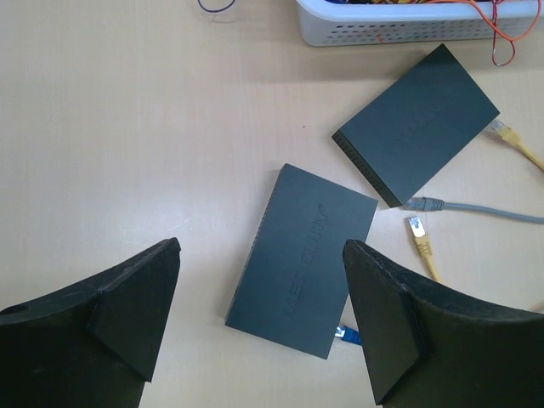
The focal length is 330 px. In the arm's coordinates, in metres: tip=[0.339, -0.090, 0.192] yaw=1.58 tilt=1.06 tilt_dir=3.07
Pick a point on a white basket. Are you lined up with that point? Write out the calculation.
White basket: at (325, 30)
Going straight down, the gripper lands at: (243, 254)
Error right in the image ≈ 0.072 m
Error up in the image ≈ 0.202 m
Image right, in the arm's axes = (cos(yaw), sin(yaw)) = (cos(1.58), sin(1.58)) = (-0.009, 1.000)
Image up, in the arm's axes = (-sin(yaw), cos(yaw)) = (-1.000, -0.009)
Move = error right × image right + error up × image up = 0.072 × (-0.009, 1.000) + 0.202 × (-1.000, -0.009) = (-0.203, 0.070) m
Goal = tip + move = (0.339, -0.090) + (-0.203, 0.070) = (0.136, -0.020) m
Distance to move = √((-0.203)² + 0.070²) = 0.215 m
Lined up (within 0.02 m)? 0.215 ≥ 0.02, so no
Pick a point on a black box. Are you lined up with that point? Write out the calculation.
Black box: at (291, 292)
Going straight down, the gripper lands at: (243, 254)
Error right in the image ≈ 0.044 m
Error up in the image ≈ -0.035 m
Image right, in the arm's axes = (cos(yaw), sin(yaw)) = (cos(1.58), sin(1.58)) = (-0.009, 1.000)
Image up, in the arm's axes = (-sin(yaw), cos(yaw)) = (-1.000, -0.009)
Move = error right × image right + error up × image up = 0.044 × (-0.009, 1.000) + (-0.035) × (-1.000, -0.009) = (0.035, 0.044) m
Goal = tip + move = (0.339, -0.090) + (0.035, 0.044) = (0.374, -0.046) m
Distance to move = √(0.035² + 0.044²) = 0.056 m
Lined up (within 0.02 m)? 0.056 ≥ 0.02, so no
